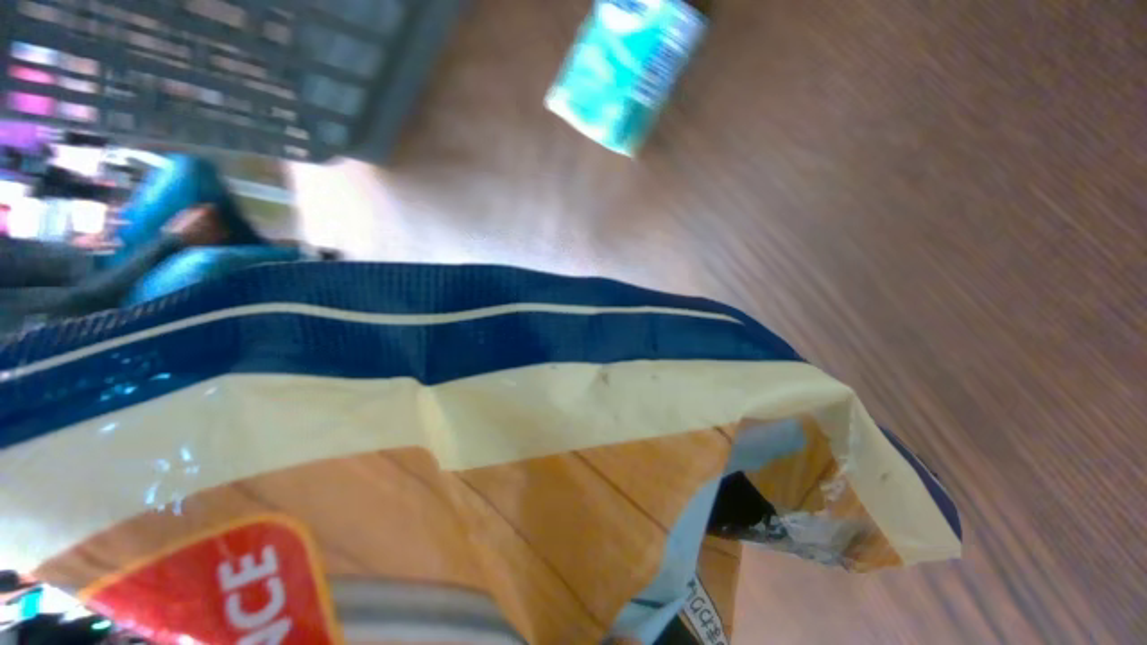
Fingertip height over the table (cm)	16.7
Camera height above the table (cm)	23.6
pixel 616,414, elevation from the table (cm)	18.1
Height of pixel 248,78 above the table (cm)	12.8
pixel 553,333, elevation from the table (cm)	18.3
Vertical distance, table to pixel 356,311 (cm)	20.4
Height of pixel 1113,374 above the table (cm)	0.0
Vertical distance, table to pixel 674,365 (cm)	17.2
